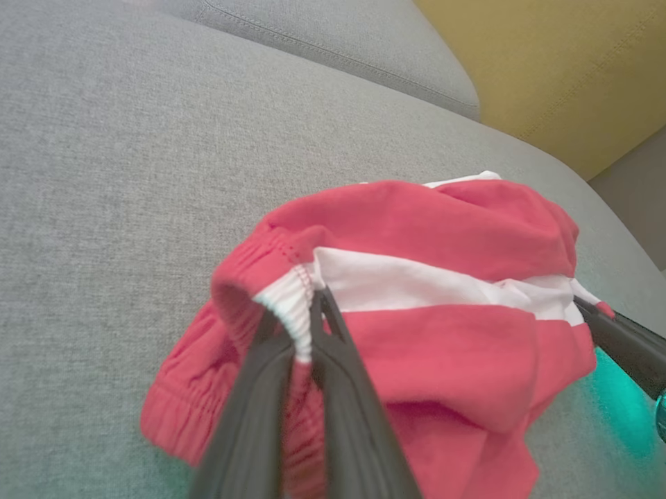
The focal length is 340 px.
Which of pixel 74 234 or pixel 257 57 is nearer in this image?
pixel 74 234

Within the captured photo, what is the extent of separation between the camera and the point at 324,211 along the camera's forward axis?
5.06 inches

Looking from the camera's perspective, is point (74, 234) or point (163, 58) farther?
point (163, 58)

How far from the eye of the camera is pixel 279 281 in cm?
8.5

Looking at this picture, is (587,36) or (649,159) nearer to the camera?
(587,36)

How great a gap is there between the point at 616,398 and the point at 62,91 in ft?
1.261

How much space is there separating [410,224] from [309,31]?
43.5 centimetres

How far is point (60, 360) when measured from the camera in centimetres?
9.8

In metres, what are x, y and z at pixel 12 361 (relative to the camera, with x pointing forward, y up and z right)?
(0.092, -0.035, -0.099)

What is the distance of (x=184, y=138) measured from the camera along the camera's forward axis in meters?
0.173

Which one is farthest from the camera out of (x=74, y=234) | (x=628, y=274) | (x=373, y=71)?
(x=373, y=71)

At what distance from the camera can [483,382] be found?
11.3cm

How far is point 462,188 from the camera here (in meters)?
0.183

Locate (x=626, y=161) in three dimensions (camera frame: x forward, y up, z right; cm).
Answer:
(76.4, 18.7, 62.4)

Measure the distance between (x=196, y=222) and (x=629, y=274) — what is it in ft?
1.463

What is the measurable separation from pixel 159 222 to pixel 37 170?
5.3 centimetres

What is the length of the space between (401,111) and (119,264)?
0.290 metres

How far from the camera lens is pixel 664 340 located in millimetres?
210

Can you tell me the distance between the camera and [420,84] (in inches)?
22.24

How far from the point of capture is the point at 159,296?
12.3 cm

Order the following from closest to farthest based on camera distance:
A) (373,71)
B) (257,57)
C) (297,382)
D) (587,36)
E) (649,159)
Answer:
(297,382) → (257,57) → (373,71) → (587,36) → (649,159)

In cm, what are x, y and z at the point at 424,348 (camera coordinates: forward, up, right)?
(11.6, -3.4, 3.1)

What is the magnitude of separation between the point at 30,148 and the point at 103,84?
0.062 metres
